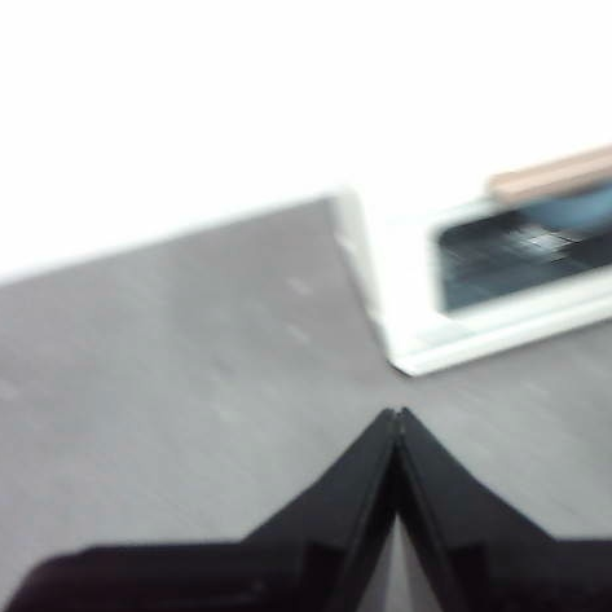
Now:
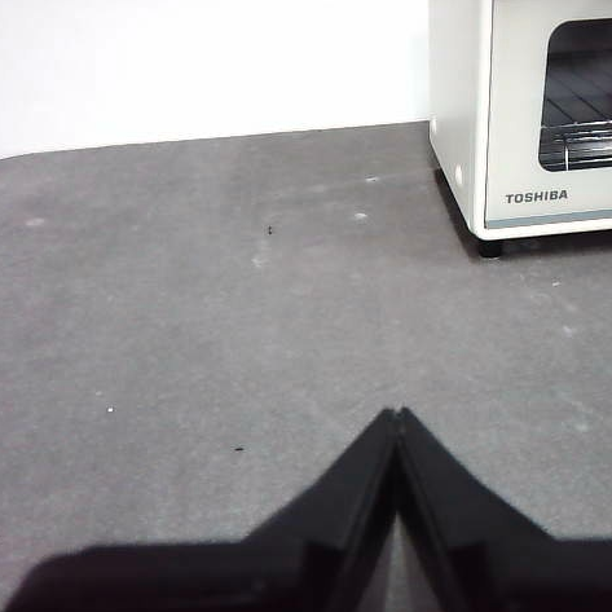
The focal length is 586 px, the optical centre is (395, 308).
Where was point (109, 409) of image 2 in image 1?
hidden
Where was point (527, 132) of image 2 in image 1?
[423, 294]
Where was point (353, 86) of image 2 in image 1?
[266, 183]
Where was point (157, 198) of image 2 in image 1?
[111, 338]
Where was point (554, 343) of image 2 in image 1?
[469, 458]
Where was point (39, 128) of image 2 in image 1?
out of view
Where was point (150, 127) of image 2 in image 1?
[83, 251]
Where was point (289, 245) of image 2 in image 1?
[242, 380]
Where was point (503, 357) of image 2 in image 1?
hidden
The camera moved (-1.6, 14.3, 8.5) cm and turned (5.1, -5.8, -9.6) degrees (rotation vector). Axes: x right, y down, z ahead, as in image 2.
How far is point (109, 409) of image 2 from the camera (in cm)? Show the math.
In image 1: hidden, so can't triangulate
Estimated depth ≈ 30.9 cm
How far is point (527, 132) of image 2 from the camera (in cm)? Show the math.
In image 1: (423, 294)
Lens distortion: small
With the camera's turn undone = (423, 294) rotated by (-5.1, 5.8, 9.6) degrees = (480, 356)
Shift in y = 356 − 132 = 224 px
Pixels from centre = 356 − 308 = 48 px
Depth = (focal length × move down − pixels from centre × move ahead) / shift = (586 × 14.3 − 48 × 8.5) / 224 = (8379.8 − 408) / 224 = 7971.8 / 224 = 35.6 cm
